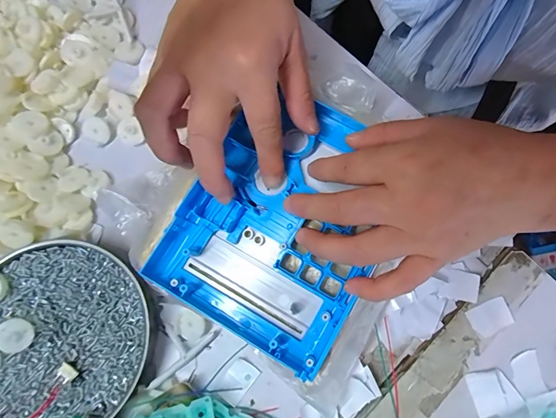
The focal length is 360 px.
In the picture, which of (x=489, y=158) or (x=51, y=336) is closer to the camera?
(x=489, y=158)

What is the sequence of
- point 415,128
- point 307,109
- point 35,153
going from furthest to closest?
point 35,153 → point 307,109 → point 415,128

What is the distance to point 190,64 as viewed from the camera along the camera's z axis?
8.03 inches

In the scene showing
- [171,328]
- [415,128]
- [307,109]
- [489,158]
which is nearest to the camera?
[489,158]

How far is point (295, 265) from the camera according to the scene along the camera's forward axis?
25.4 centimetres

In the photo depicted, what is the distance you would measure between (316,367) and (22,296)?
0.718ft

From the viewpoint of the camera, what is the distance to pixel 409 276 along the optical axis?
201mm

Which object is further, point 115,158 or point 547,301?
point 115,158

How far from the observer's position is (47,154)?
0.313 meters

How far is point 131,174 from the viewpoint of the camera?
0.994 feet

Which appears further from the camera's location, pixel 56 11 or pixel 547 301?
pixel 56 11

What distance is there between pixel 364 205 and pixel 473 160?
0.210 ft

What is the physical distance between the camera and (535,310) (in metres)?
0.234

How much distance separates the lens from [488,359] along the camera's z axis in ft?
0.771

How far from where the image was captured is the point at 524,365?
231mm

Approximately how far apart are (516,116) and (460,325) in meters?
0.206

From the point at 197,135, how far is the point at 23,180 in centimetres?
17.6

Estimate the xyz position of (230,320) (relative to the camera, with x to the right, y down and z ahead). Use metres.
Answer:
(-0.029, 0.074, 0.250)

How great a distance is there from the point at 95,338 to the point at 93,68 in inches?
8.59

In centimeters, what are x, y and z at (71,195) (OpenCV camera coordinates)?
(-15.9, -1.2, 30.7)

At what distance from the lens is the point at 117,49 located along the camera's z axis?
1.064ft

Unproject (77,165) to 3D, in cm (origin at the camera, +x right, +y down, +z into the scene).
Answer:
(-16.1, -3.7, 31.8)

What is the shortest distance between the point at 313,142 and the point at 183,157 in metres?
0.090
